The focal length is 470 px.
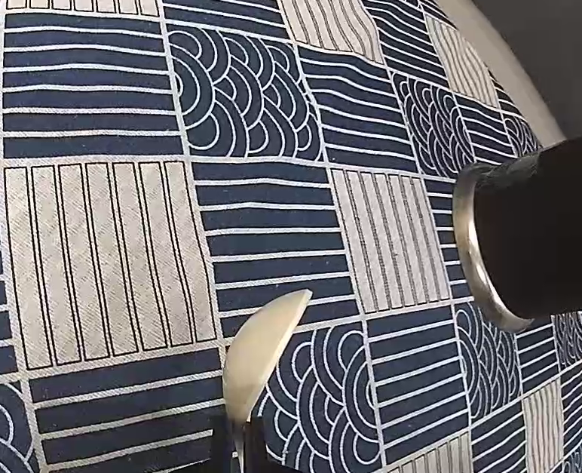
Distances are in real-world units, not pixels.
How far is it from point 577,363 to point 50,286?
42.3 centimetres

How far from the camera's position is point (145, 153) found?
0.572 ft

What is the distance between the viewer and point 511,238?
25.3cm

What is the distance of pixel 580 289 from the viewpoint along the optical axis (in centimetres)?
23.2

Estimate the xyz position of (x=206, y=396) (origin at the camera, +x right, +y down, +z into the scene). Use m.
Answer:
(-0.031, 0.058, 0.162)

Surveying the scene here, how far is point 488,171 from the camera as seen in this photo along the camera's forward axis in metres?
0.295

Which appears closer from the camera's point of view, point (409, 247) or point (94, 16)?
point (94, 16)

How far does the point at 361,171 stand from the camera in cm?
24.1

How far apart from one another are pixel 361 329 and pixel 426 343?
49 millimetres

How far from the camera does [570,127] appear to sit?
43.4cm

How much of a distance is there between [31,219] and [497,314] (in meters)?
0.266

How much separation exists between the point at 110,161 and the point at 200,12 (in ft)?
0.328

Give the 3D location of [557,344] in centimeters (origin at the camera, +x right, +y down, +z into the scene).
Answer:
(22.7, 7.9, 33.8)

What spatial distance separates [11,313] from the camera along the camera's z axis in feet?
0.429

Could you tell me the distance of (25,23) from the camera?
15.9 centimetres

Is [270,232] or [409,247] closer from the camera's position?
[270,232]

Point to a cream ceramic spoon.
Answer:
(261,345)

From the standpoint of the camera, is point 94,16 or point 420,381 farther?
point 420,381
